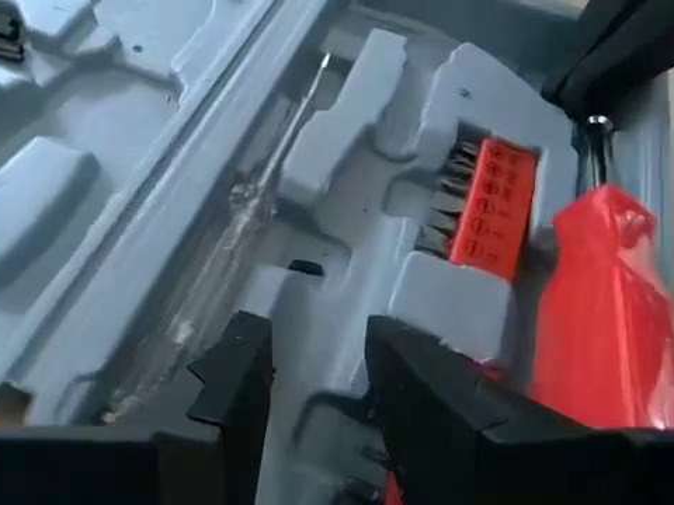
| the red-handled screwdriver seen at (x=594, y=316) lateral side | Right |
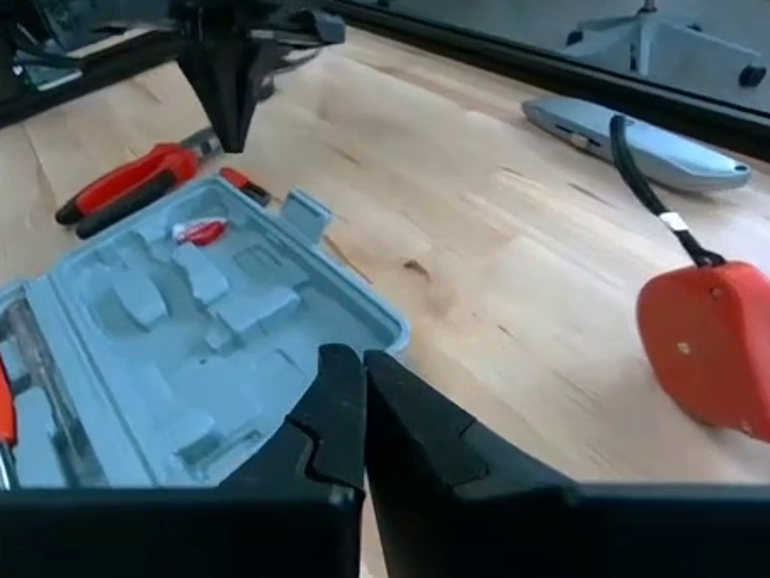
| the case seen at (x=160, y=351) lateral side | Left |
